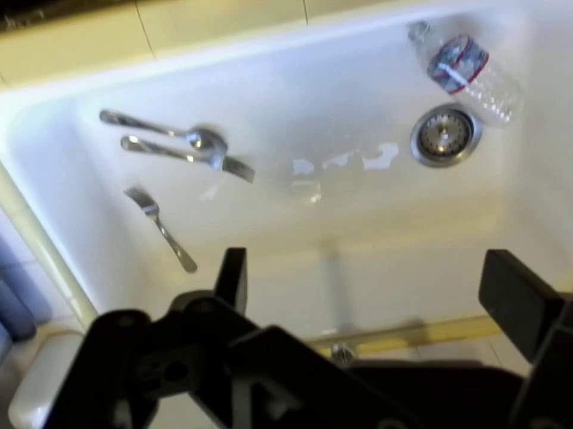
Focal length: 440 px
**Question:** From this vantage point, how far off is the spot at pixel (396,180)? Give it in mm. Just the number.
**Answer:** 740

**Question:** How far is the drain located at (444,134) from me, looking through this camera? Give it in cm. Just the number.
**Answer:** 70.4

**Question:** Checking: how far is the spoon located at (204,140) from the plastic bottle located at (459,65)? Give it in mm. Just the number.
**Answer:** 375

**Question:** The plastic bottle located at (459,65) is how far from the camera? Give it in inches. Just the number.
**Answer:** 23.4

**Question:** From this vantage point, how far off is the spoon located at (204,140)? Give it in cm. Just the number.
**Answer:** 66.6

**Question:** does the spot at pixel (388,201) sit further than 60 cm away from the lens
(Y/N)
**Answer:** Y.

